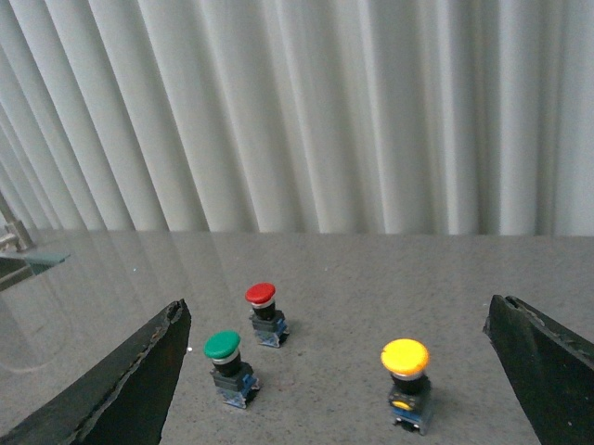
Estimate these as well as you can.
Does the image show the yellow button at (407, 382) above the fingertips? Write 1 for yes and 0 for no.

0

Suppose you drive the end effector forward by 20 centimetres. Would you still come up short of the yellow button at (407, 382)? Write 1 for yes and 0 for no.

0

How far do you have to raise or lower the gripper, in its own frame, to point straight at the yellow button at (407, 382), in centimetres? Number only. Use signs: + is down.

+19.6

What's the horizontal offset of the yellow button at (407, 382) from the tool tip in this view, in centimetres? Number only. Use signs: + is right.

+8.4

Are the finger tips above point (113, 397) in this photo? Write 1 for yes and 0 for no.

1

